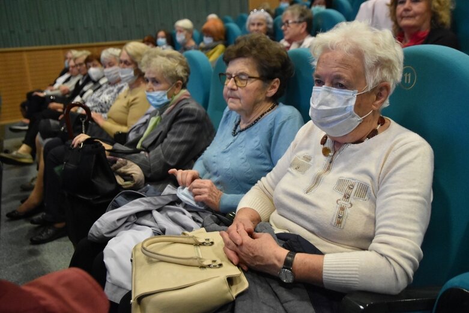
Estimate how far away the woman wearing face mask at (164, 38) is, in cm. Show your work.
Endpoints: (164, 29), (164, 48)
Real size: about 30.1 cm
Size in the image = 48 - 29 = 19 px
Focal length: about 400 px
Distance = focal length * real size / size in the image = 400 * 30.1 / 19 = 633.7 cm
